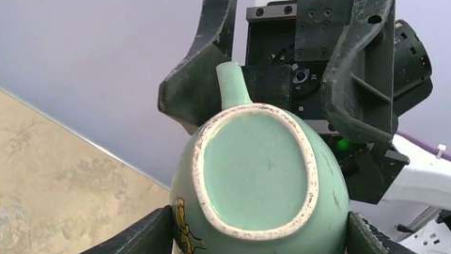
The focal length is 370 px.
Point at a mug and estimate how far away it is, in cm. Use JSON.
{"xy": [256, 230], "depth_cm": 11.6}
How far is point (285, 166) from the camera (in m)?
0.124
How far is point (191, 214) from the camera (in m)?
0.124
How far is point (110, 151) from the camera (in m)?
0.729
